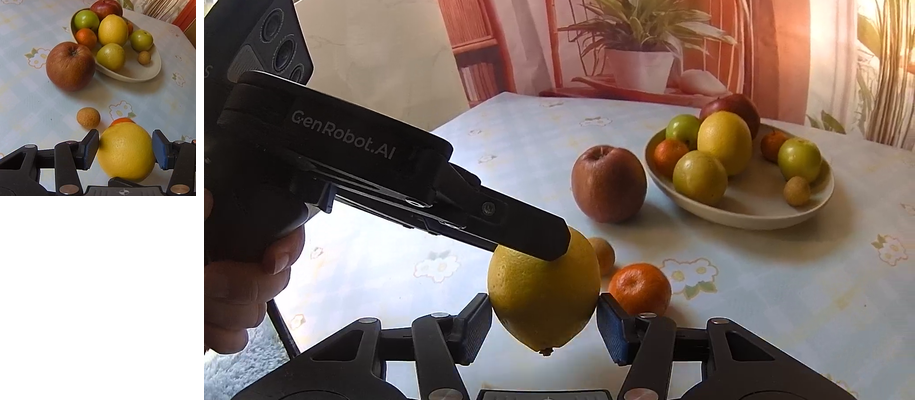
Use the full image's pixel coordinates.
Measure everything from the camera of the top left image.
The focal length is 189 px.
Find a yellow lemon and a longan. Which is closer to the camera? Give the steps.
Yellow lemon: pixel (126, 152), depth ≈ 13.4 cm
Longan: pixel (88, 118), depth ≈ 21.8 cm
Depths: 13.4 < 21.8
Closer: yellow lemon
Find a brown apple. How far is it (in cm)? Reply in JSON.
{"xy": [70, 66], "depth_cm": 21.3}
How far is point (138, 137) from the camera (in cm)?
14.1
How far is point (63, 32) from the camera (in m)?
0.315
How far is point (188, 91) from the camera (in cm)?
42.2
